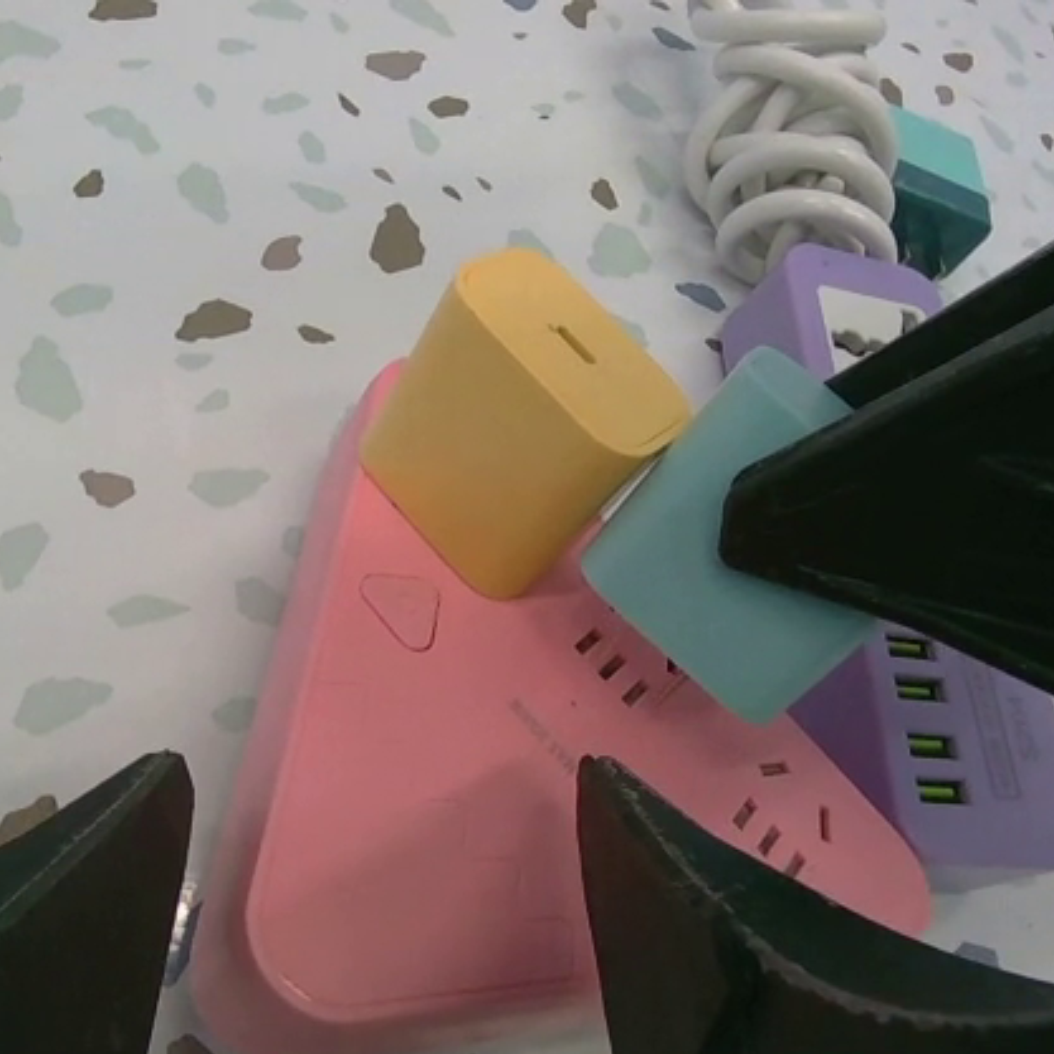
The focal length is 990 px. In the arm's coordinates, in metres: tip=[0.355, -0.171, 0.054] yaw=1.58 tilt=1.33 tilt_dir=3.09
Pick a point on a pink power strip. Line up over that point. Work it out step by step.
Pink power strip: pixel (395, 898)
Where the gripper would land: (381, 777)
Offset right in the picture ~ 0.002 m
Offset up in the picture ~ -0.018 m
Picture right, in the arm's axes = (cos(yaw), sin(yaw)) = (cos(1.58), sin(1.58)) = (-0.009, 1.000)
Picture up, in the arm's axes = (-sin(yaw), cos(yaw)) = (-1.000, -0.009)
Move = offset right * picture right + offset up * picture up = 0.002 * (-0.009, 1.000) + (-0.018) * (-1.000, -0.009) = (0.018, 0.002) m
Target = tip + move = (0.355, -0.171) + (0.018, 0.002) = (0.373, -0.169) m
Length of the move = sqrt(0.018**2 + 0.002**2) = 0.018 m
Lined up before the move (within 0.02 m)? 0.018 < 0.02, so yes
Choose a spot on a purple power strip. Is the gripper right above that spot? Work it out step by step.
Purple power strip: pixel (944, 739)
Where the gripper would land: (381, 777)
Offset right in the picture ~ 0.124 m
Offset up in the picture ~ 0.025 m
Picture right, in the arm's axes = (cos(yaw), sin(yaw)) = (cos(1.58), sin(1.58)) = (-0.009, 1.000)
Picture up, in the arm's axes = (-sin(yaw), cos(yaw)) = (-1.000, -0.009)
Move = offset right * picture right + offset up * picture up = 0.124 * (-0.009, 1.000) + 0.025 * (-1.000, -0.009) = (-0.026, 0.124) m
Target = tip + move = (0.355, -0.171) + (-0.026, 0.124) = (0.329, -0.047) m
Length of the move = sqrt((-0.026)**2 + 0.124**2) = 0.127 m
Lined up (within 0.02 m)? 0.127 >= 0.02, so no
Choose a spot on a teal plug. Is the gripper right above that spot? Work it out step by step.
Teal plug: pixel (944, 216)
Where the gripper would land: (381, 777)
Offset right in the picture ~ 0.175 m
Offset up in the picture ~ 0.198 m
Picture right, in the arm's axes = (cos(yaw), sin(yaw)) = (cos(1.58), sin(1.58)) = (-0.009, 1.000)
Picture up, in the arm's axes = (-sin(yaw), cos(yaw)) = (-1.000, -0.009)
Move = offset right * picture right + offset up * picture up = 0.175 * (-0.009, 1.000) + 0.198 * (-1.000, -0.009) = (-0.200, 0.173) m
Target = tip + move = (0.355, -0.171) + (-0.200, 0.173) = (0.155, 0.002) m
Length of the move = sqrt((-0.200)**2 + 0.173**2) = 0.264 m
Lined up (within 0.02 m)? 0.264 >= 0.02, so no
